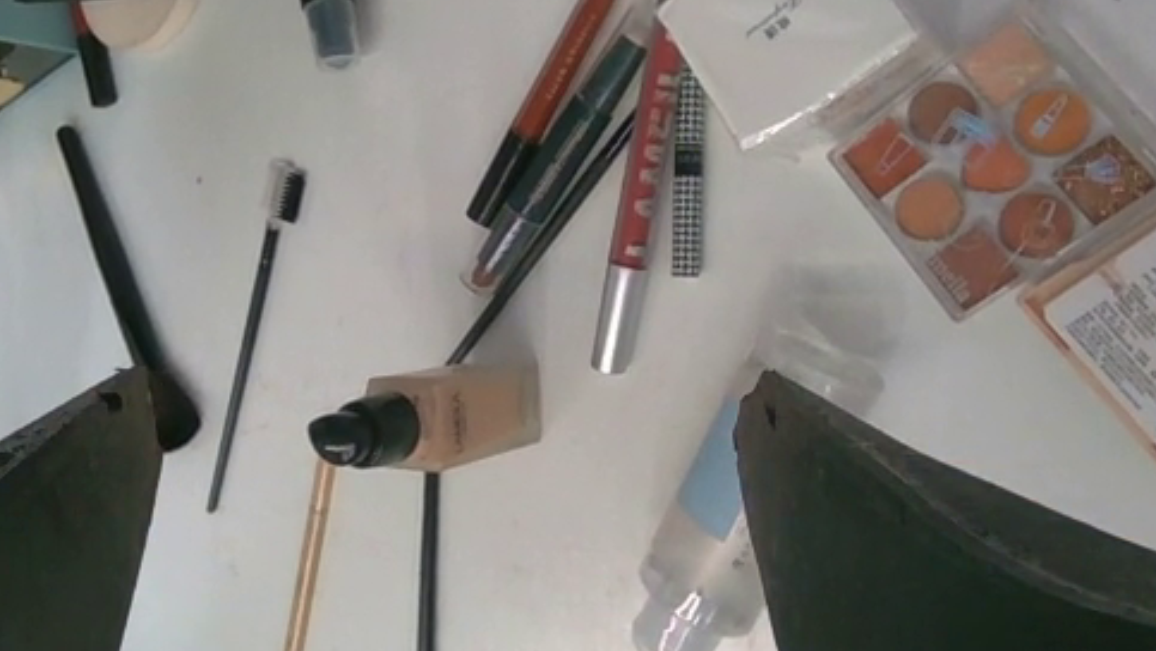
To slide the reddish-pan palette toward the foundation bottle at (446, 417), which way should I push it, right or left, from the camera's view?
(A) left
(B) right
(A) left
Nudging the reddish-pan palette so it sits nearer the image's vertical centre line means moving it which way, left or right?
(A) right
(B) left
(B) left
